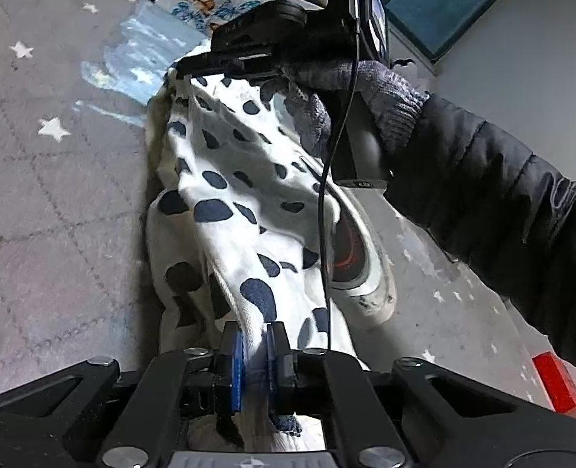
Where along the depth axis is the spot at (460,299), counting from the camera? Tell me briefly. Around 0.616 meters.
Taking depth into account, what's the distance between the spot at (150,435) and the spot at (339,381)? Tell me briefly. Around 0.045 meters.
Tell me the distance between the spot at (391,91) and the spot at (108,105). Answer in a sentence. I'd say 0.218 meters.
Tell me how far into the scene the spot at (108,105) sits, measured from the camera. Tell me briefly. Approximately 0.317 meters.
